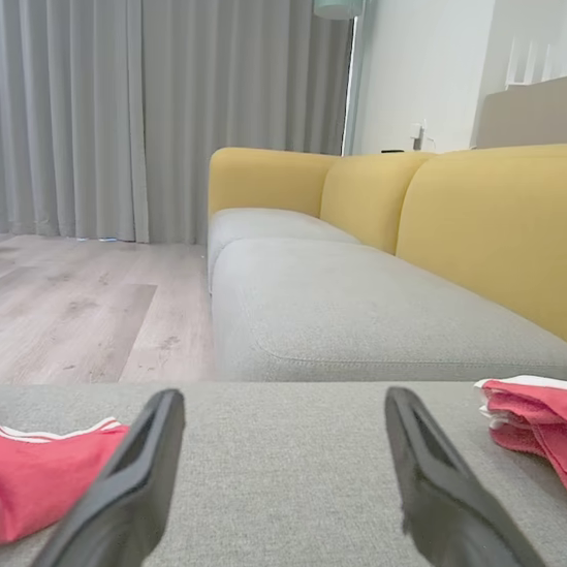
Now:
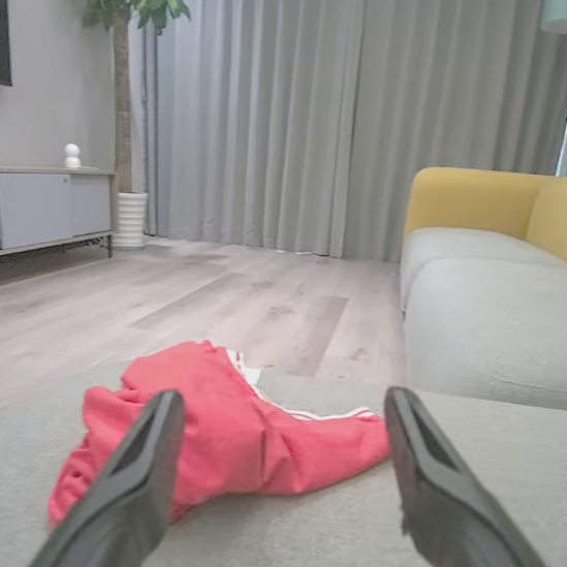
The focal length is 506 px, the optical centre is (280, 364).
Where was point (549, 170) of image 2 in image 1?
[336, 150]
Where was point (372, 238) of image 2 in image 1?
[178, 220]
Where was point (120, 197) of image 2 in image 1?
out of view
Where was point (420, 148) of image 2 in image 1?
[216, 128]
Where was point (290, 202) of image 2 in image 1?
[85, 186]
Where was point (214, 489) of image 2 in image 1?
out of view
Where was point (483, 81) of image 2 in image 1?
[268, 62]
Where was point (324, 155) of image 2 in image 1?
[116, 135]
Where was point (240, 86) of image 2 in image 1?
[9, 57]
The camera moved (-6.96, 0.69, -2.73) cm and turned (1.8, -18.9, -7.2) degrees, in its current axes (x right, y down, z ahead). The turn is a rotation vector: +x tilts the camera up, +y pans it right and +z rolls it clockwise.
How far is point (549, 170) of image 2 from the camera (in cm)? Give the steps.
In image 1: (336, 150)
Lens distortion: small
Corrected for the turn = (336, 150) rotated by (-1.8, 18.9, 7.2) degrees = (545, 167)
Shift in x = 545 − 549 = -4 px, too small to triangulate
Depth ≈ 333.8 cm
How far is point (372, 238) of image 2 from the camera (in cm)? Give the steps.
In image 1: (178, 220)
Lens distortion: small
Corrected for the turn = (178, 220) rotated by (-1.8, 18.9, 7.2) degrees = (364, 237)
Shift in x = 364 − 372 = -8 px, too small to triangulate
Depth ≈ 370.5 cm
